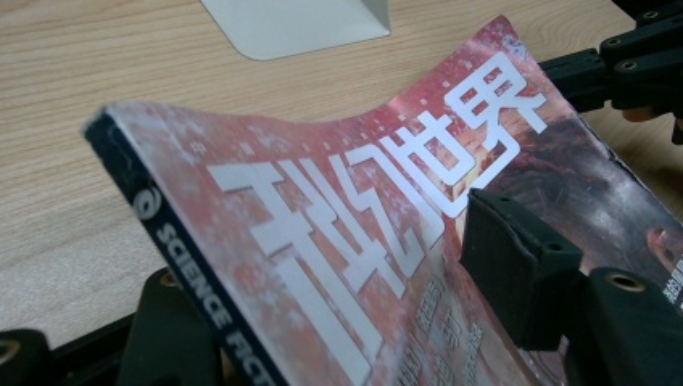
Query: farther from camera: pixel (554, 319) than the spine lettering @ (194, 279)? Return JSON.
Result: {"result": true}
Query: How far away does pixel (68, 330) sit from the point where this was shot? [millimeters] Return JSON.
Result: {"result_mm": 81}
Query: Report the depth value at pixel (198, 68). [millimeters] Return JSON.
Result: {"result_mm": 133}
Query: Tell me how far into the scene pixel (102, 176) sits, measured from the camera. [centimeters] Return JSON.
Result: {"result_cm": 10.1}
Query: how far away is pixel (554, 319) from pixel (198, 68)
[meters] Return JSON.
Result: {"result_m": 0.137}
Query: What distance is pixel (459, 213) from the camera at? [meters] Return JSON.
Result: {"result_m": 0.132}
